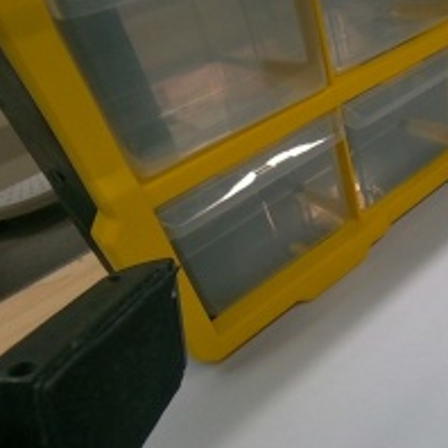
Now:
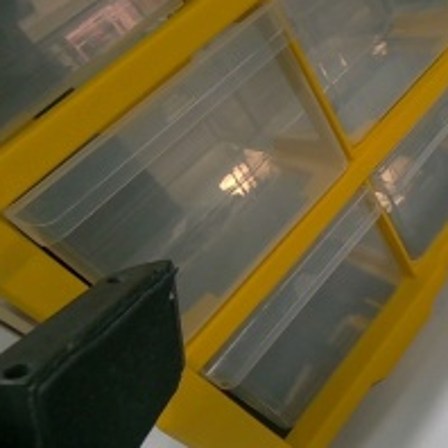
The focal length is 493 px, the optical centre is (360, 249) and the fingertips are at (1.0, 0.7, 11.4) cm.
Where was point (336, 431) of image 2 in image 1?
[256, 330]
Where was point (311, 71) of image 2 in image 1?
out of view
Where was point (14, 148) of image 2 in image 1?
out of view
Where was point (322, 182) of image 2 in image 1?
[299, 94]
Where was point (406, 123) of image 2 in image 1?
[384, 72]
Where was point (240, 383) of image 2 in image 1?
[184, 238]
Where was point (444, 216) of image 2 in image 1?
[397, 181]
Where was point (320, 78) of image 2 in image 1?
[323, 12]
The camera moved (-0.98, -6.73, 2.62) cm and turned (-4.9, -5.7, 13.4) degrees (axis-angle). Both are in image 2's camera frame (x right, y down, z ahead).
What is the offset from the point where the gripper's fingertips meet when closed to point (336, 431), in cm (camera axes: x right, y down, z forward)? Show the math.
Match in image 1: (256, 330)
Lens distortion: small
Corrected for the turn = (256, 330) rotated by (4.9, 5.7, -13.4) degrees = (323, 302)
Shift in y = 302 - 431 = -129 px
Pixels from centre = 302 - 249 = 53 px
Depth = (focal length * move down - pixels from centre * move ahead) / shift = (493 * (-6.73) - 53 * 2.62) / (-129) = (-3317.89 - 138.86) / (-129) = -3456.75 / (-129) = 26.8 cm
Right of the camera = (x - centre x) * depth / focal length = (336 - 360) * 26.8 / 493 = -1.3 cm
Down from the camera = (y - centre y) * depth / focal length = (431 - 249) * 26.8 / 493 = 9.9 cm
Offset = (right, down, depth) - fingertips = (-1.3, 9.9, 26.8) - (1.0, 0.7, 11.4) = (-2.3, 9.2, 15.4) cm
Between the fingers? no
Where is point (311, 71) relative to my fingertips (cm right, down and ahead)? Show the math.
Match in image 1: out of view, so can't triangulate
Depth by eye ~ 21.1 cm
Right of the camera = (x - centre x) * depth / focal length = (311 - 360) * 21.1 / 493 = -2.1 cm
Down from the camera = (y - centre y) * depth / focal length = (71 - 249) * 21.1 / 493 = -7.6 cm
Offset = (right, down, depth) - fingertips = (-2.1, -7.6, 21.1) - (1.0, 0.7, 11.4) = (-3.1, -8.3, 9.7) cm
Between the fingers? no
